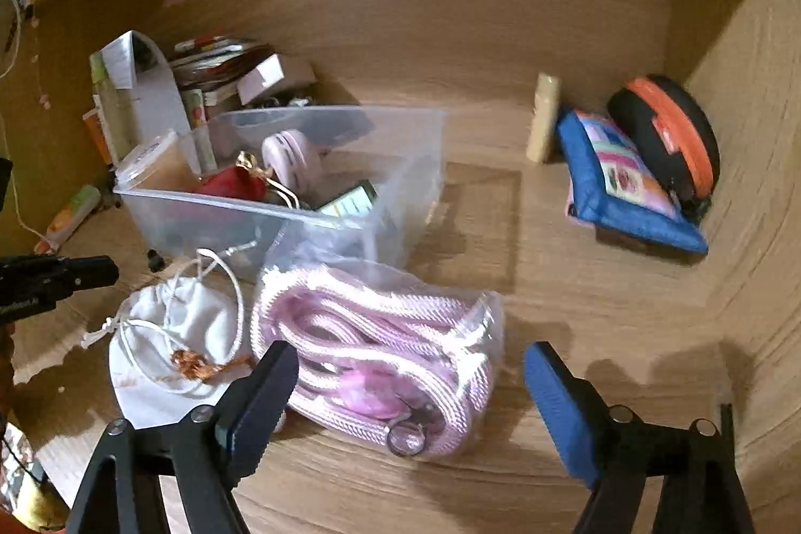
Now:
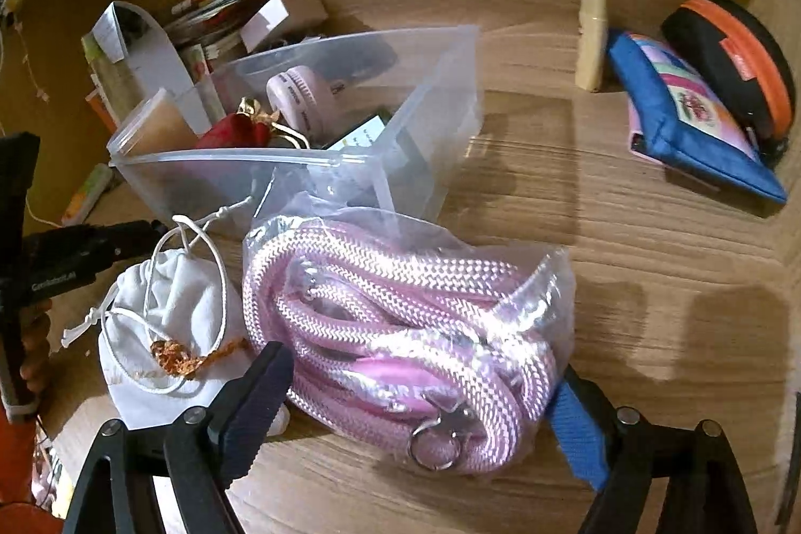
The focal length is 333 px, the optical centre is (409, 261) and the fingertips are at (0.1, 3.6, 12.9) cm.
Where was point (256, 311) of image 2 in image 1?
[261, 332]
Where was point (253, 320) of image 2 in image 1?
[258, 340]
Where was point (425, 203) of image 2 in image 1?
[394, 258]
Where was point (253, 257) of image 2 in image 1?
[265, 289]
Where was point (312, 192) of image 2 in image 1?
[314, 243]
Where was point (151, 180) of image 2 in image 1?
[153, 213]
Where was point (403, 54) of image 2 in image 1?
[379, 126]
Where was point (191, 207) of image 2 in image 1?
[190, 242]
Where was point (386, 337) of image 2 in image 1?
[368, 350]
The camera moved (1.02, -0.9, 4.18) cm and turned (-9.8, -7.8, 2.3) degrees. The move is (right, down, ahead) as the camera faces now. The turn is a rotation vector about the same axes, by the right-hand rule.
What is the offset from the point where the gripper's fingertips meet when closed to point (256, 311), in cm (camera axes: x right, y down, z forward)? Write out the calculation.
Match in image 1: (261, 332)
Lens distortion: small
Without the rotation = (261, 332) rotated by (9.8, 7.8, -2.3) degrees = (317, 277)
Parallax in x = 317 - 256 = 61 px
Pixels from centre = 317 - 409 = -92 px
Depth = (focal length * move right - pixels from centre * move ahead) / parallax = (333 * 1.02 - (-92) * 4.18) / 61 = (339.66 - (-384.56)) / 61 = 724.22 / 61 = 11.9 cm
Right of the camera ~ -6.0 cm
Down from the camera ~ 1.9 cm
Offset = (right, down, depth) - fingertips = (-6.0, 1.9, 11.9) - (0.1, 3.6, 12.9) = (-6.1, -1.7, -1.0) cm
Between the fingers? no
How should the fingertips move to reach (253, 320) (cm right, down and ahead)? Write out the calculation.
Match in image 1: (258, 340)
Lens distortion: noticeable, but triangulation still works here
Without the rotation = (258, 340) rotated by (9.8, 7.8, -2.3) degrees = (315, 284)
Parallax in x = 315 - 253 = 62 px
Pixels from centre = 315 - 409 = -94 px
Depth = (focal length * move right - pixels from centre * move ahead) / parallax = (333 * 1.02 - (-94) * 4.18) / 62 = (339.66 - (-392.92)) / 62 = 732.58 / 62 = 11.8 cm
Right of the camera ~ -6.1 cm
Down from the camera ~ 2.3 cm
Offset = (right, down, depth) - fingertips = (-6.1, 2.3, 11.8) - (0.1, 3.6, 12.9) = (-6.2, -1.3, -1.1) cm
Between the fingers? no
